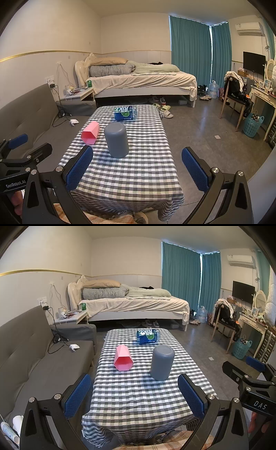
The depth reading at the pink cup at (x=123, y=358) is 35 cm.
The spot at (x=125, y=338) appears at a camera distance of 60 cm.
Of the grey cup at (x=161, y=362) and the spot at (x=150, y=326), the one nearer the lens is the grey cup at (x=161, y=362).
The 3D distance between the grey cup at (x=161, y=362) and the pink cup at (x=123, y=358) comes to 13 cm.
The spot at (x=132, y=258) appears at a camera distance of 241 cm.
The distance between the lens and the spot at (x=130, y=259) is 242 cm.
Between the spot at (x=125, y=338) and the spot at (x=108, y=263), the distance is 304 cm.
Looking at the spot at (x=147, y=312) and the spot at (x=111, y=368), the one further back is the spot at (x=147, y=312).
